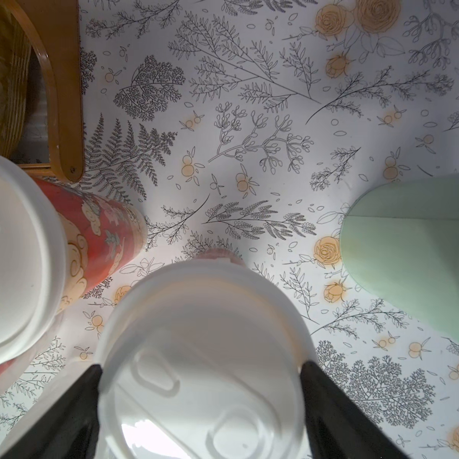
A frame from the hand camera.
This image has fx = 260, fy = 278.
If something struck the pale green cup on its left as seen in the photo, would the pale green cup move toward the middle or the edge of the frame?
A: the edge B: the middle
A: the edge
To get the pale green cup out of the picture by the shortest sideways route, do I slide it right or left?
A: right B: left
A: right
